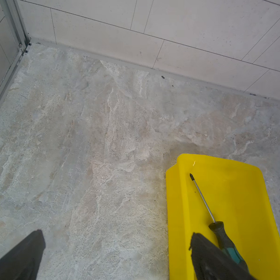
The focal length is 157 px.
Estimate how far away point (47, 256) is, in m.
0.258
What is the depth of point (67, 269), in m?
0.256
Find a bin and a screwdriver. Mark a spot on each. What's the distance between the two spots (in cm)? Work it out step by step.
Bin: pixel (240, 194), depth ≈ 34.2 cm
Screwdriver: pixel (202, 197), depth ≈ 33.6 cm
Offset across the image ≈ 8.6 cm
Depth offset = 34.2 - 33.6 = 0.6 cm
Straight-line distance = √(offset across the image² + depth offset²) = √(8.6² + 0.6²) = 8.6 cm
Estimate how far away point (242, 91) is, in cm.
53.2
